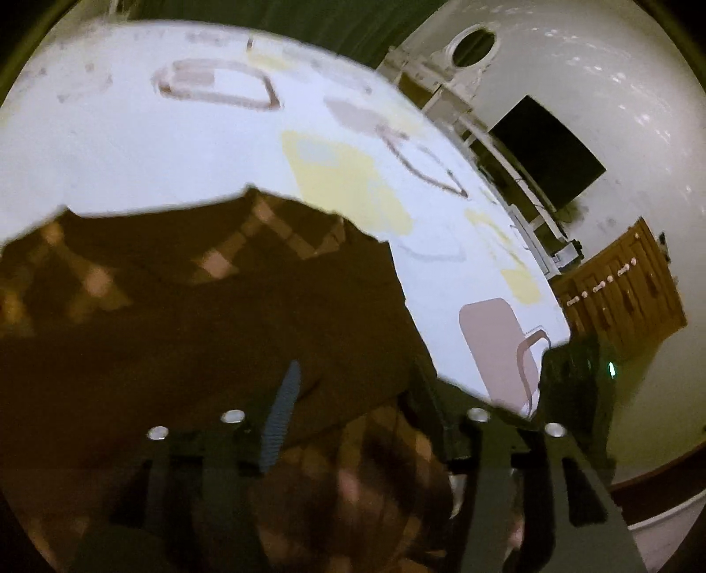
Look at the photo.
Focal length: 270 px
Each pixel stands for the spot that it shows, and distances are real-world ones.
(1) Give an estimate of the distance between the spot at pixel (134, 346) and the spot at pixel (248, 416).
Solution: Estimated: 0.114m.
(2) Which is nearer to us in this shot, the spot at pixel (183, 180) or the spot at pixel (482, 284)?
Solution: The spot at pixel (183, 180) is closer.
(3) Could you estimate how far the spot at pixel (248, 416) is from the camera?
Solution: I'd say 0.075m.
